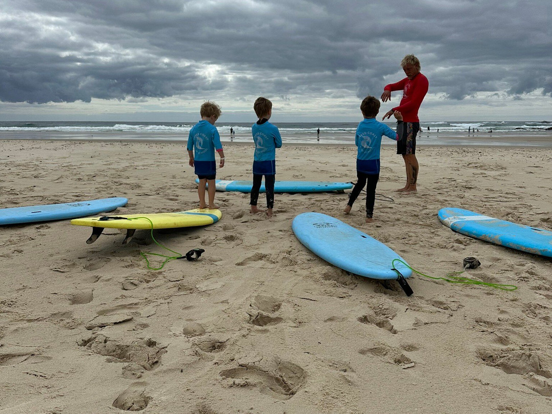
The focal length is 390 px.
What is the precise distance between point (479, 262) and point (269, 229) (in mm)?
1948

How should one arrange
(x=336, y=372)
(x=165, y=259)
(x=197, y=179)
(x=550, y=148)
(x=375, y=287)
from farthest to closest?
(x=550, y=148)
(x=197, y=179)
(x=165, y=259)
(x=375, y=287)
(x=336, y=372)

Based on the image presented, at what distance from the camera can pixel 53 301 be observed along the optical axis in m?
2.50

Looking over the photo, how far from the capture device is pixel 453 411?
5.16 ft

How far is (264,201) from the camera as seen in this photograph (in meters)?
5.52

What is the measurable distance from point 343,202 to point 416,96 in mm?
1755

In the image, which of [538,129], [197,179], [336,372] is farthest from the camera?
[538,129]

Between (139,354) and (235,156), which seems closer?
(139,354)

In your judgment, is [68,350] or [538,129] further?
[538,129]

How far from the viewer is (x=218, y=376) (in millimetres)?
1780

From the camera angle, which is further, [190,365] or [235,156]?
[235,156]

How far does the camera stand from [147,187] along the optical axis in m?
6.24

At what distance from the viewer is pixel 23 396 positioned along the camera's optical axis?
5.31 ft

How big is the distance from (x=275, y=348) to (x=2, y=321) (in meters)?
1.58

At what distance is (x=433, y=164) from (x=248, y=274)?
7.45m

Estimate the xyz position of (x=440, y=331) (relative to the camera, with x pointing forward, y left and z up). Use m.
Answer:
(2.18, -0.92, -0.69)

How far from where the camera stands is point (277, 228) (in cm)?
410

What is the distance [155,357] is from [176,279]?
3.13 feet

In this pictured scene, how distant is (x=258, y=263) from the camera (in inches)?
124

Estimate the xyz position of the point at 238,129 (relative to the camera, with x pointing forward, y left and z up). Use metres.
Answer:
(35.91, 3.43, 7.08)

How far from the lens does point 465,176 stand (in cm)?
740

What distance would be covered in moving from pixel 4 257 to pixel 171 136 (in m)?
22.1

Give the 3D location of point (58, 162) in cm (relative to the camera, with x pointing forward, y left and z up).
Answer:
(903, 501, 104)
